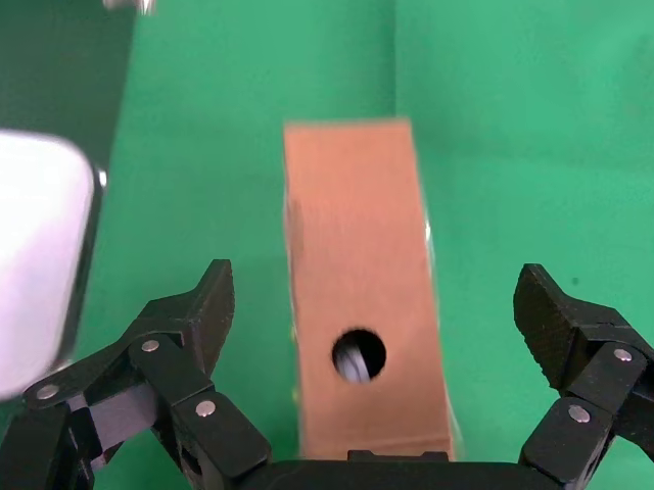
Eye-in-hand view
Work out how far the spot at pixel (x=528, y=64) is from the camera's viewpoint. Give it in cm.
Roughly 45.8 centimeters from the viewpoint.
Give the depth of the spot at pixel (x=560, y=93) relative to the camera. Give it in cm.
Roughly 44.8 centimeters from the viewpoint.
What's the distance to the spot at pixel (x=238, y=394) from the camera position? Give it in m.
It's 0.376 meters away.
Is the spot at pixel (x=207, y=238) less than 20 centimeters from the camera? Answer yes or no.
No.
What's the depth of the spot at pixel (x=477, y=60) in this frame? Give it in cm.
About 45.9 centimeters from the camera.
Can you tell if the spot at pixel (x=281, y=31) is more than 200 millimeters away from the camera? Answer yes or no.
Yes.
